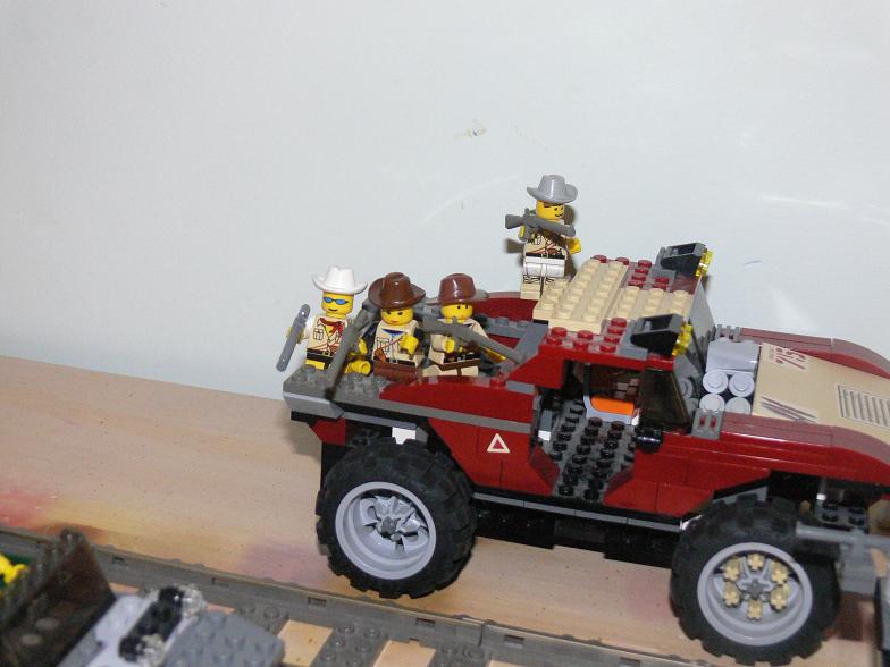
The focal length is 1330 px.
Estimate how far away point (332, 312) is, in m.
0.425
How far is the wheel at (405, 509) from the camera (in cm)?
42.2
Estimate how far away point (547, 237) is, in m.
0.477
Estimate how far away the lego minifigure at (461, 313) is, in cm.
43.1
